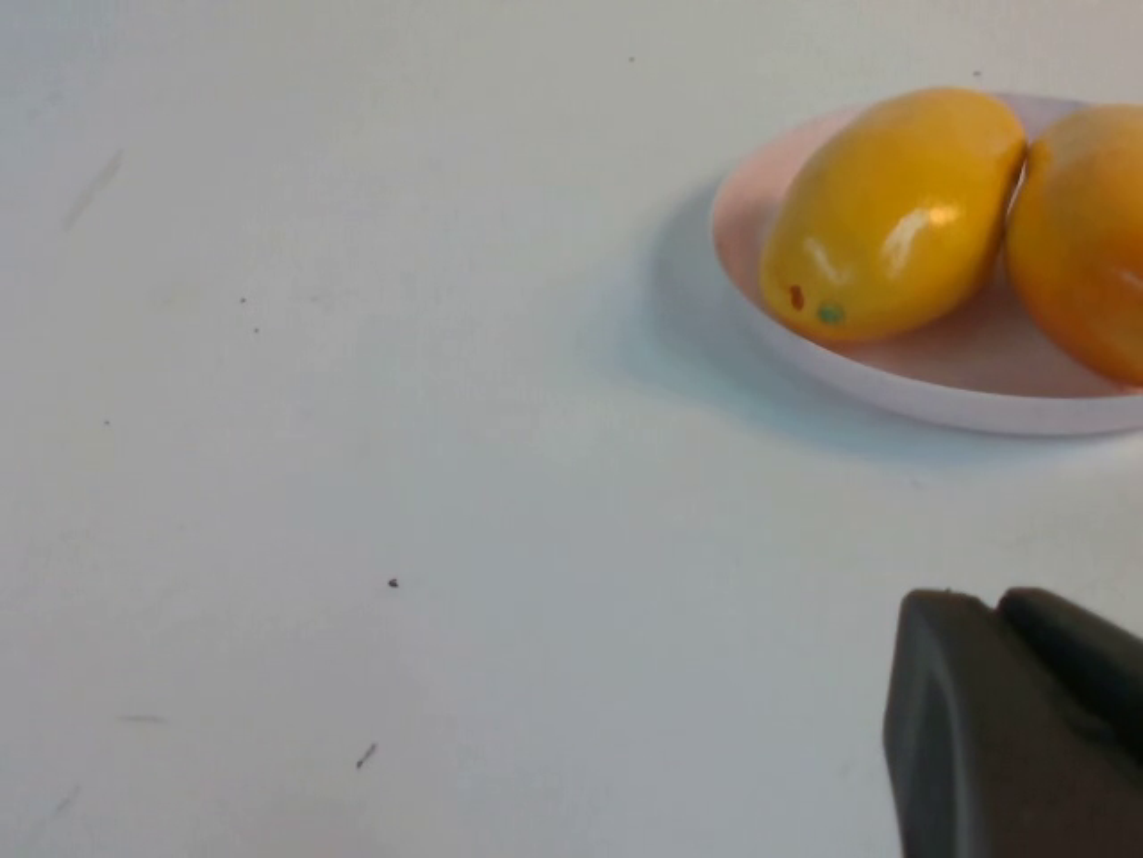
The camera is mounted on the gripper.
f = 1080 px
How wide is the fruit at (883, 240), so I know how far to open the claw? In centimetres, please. About 6.1 centimetres.
